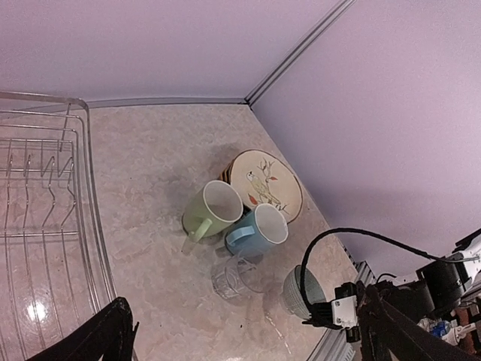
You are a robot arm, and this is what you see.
the rack at pixel (55, 280) separation from fingertips - 34.5 cm
the light blue cup at pixel (256, 232) offset left or right of the gripper - 2.7 cm right
the light blue cup at pixel (256, 232) distance along gripper axis - 30.5 cm
the light green mug at pixel (224, 206) approach depth from fingertips - 35.8 cm
fingertip-to-light green mug at pixel (224, 206) lateral offset - 3.1 cm left
